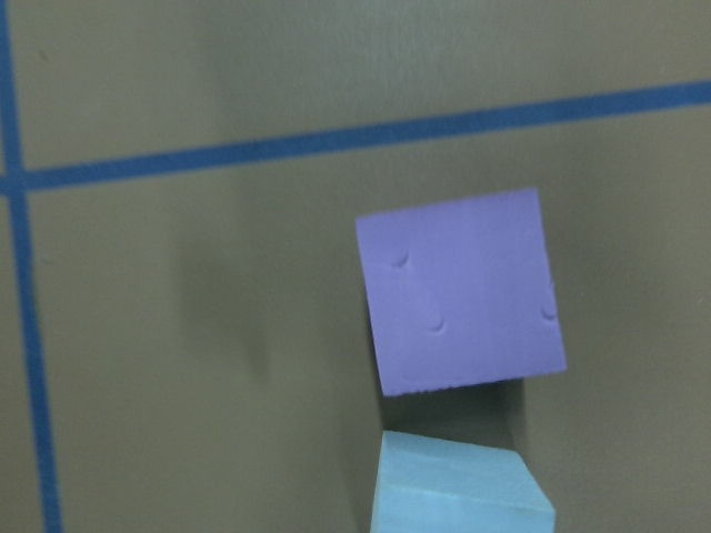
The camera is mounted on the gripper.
Find the depth of the point at (510, 295).
Around 17.9 cm

Find the depth of the point at (603, 142).
Around 23.9 cm

Find the depth of the point at (172, 96).
Around 25.1 cm

Find the depth of the point at (584, 490).
Around 23.4 cm

Find the depth of the point at (413, 230).
Around 18.2 cm

Find the depth of the point at (89, 411).
Around 24.8 cm

What's the 3D distance the point at (603, 142) to the point at (413, 230)?
Around 11.9 cm

does the point at (612, 493) sit further than 38 cm away from the lens
True or false?
False

